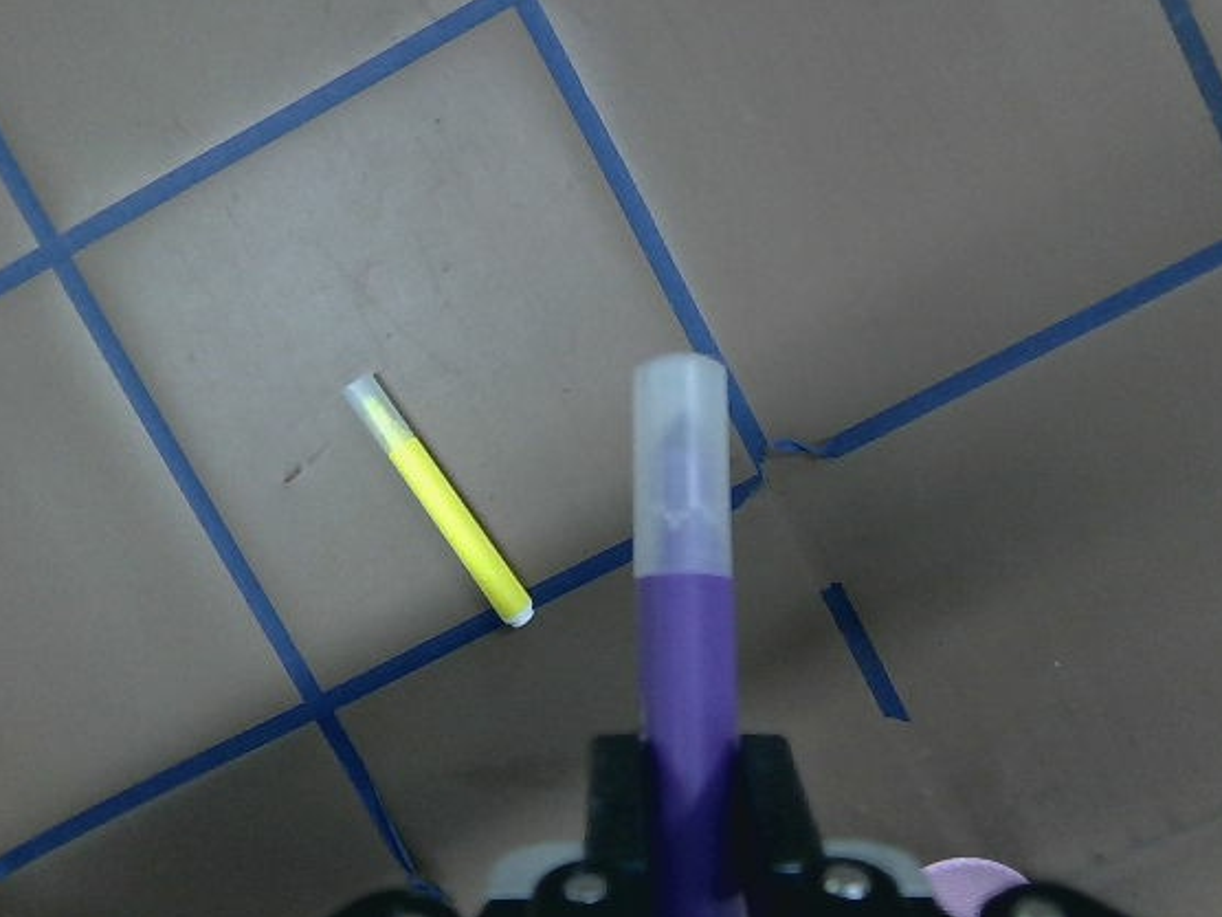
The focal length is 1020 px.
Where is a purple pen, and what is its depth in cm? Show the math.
Pixel: (682, 390)
Endpoints: (643, 651), (736, 648)
Size in pixels = sqrt((736 - 643)^2 + (651 - 648)^2) = 93 px
Real size ≈ 1.5 cm
Distance = focal length * real size / size in pixels = 1020 * 1.5 / 93 = 16.5 cm
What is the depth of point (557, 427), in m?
0.459
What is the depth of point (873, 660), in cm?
46.6
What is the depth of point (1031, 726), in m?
0.467
